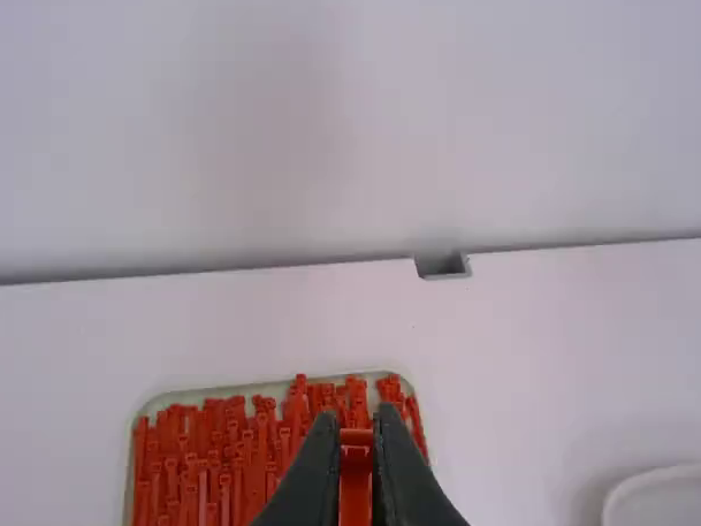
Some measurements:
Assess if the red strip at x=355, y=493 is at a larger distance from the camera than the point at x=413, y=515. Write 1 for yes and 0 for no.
1
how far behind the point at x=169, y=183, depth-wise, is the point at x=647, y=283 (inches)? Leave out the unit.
5.9
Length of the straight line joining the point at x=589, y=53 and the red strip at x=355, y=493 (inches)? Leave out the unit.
15.5
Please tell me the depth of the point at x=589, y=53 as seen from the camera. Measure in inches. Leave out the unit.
14.0
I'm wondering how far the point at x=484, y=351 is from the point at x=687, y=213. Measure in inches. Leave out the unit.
13.9
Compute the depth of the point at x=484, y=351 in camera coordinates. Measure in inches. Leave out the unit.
18.9
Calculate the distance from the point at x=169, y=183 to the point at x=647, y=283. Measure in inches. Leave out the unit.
22.3
